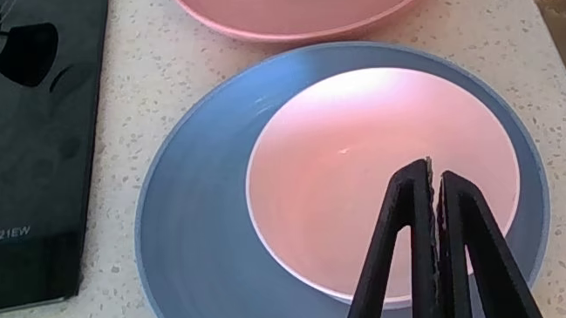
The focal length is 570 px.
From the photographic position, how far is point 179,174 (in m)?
0.303

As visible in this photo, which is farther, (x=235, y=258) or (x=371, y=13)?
(x=371, y=13)

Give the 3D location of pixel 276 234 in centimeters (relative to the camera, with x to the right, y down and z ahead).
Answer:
(-0.3, 3.5, 25.6)

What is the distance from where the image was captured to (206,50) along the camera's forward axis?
0.376 metres

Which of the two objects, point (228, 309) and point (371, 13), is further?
point (371, 13)

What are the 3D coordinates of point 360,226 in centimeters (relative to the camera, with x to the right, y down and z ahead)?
(3.9, 3.4, 27.7)

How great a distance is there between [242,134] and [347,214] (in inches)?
3.05

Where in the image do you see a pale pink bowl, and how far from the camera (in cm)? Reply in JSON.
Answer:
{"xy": [355, 148], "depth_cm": 29.2}

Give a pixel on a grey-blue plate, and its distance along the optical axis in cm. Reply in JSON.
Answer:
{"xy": [198, 279], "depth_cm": 27.3}

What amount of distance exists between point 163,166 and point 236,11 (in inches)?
5.21

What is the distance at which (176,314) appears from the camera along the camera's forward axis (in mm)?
256

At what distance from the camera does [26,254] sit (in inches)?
12.29

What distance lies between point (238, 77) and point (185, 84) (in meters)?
0.049

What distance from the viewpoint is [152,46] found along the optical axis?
0.386 metres

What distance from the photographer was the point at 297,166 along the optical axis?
0.282 meters

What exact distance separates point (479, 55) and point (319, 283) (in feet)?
0.610

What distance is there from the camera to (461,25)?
14.00 inches

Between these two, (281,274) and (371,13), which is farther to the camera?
(371,13)

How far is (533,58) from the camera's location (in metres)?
0.331
